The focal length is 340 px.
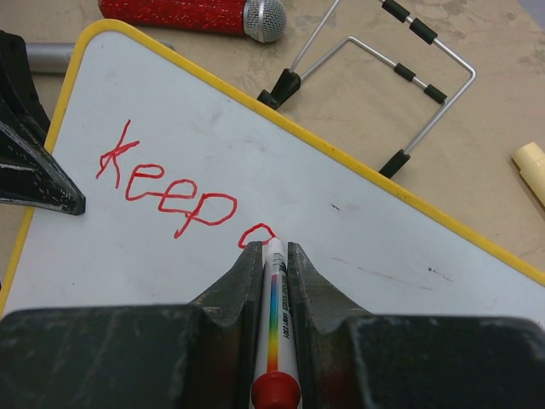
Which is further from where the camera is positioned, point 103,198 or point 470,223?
point 470,223

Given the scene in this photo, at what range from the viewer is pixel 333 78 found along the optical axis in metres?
0.406

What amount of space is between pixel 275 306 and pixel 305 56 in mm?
384

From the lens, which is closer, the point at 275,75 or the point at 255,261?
the point at 255,261

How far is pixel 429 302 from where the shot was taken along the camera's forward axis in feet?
0.606

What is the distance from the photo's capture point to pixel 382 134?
1.255 ft

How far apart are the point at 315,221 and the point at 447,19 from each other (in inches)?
16.15

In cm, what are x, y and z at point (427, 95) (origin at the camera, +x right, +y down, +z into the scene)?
(17.7, -13.6, 39.8)

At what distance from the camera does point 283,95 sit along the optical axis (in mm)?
378

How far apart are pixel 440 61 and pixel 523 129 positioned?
126 millimetres

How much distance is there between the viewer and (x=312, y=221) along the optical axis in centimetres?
18.9

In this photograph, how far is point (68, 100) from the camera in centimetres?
19.8

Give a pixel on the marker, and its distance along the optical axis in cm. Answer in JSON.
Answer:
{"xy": [274, 307], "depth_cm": 10.4}

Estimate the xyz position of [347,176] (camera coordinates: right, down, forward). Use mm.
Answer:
(37, -18, 182)

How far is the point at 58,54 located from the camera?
0.379 meters

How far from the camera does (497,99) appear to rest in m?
0.397

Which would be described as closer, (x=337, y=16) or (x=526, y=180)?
(x=526, y=180)

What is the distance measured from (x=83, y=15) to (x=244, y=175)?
0.417m
